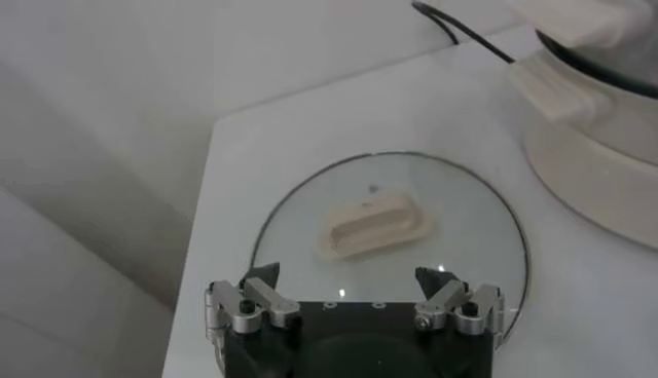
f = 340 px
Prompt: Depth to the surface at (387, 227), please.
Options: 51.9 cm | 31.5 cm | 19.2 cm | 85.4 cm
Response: 31.5 cm

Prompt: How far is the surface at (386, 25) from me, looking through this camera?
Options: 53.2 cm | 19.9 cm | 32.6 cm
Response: 53.2 cm

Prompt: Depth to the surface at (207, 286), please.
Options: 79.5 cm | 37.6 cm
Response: 37.6 cm

